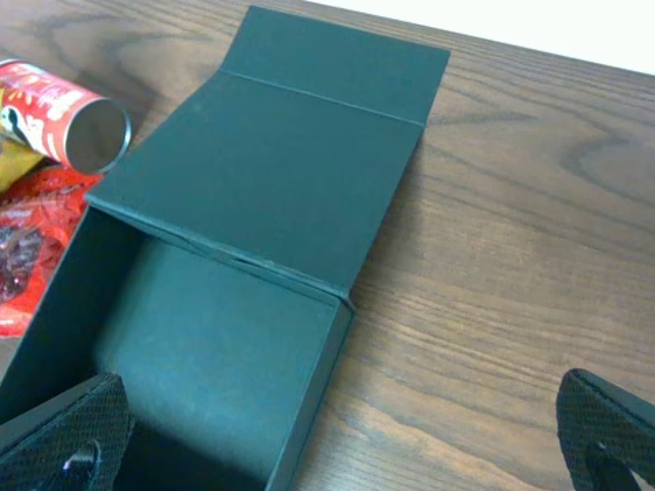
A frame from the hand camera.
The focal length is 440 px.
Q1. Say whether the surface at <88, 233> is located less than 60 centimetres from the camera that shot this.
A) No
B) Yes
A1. B

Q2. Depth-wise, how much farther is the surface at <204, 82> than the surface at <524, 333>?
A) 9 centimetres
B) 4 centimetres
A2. A

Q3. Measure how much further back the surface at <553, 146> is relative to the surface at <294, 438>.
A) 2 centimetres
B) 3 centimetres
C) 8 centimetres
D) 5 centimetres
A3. C

